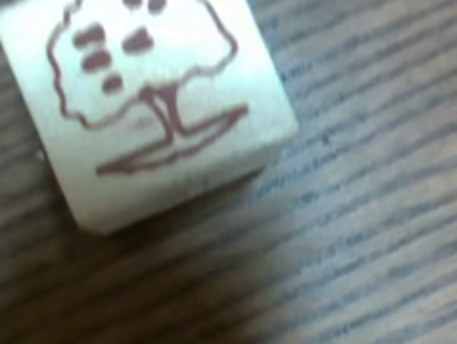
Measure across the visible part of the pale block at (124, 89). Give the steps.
Physical size: about 2.9 cm
Endpoints: (37, 127), (258, 33)
Size in the image = sqrt((258 - 37)^2 + (127 - 33)^2) = 240 px
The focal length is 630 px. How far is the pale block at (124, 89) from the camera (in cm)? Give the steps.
Distance = focal length * physical size / size in the image = 630 * 2.9 / 240 = 7.6 cm
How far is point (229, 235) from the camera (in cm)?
10.6
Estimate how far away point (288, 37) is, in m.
0.105
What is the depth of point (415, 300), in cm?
10.5
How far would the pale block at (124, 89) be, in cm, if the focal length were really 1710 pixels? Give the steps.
Distance = focal length * physical size / size in the image = 1710 * 2.9 / 240 = 20.7 cm
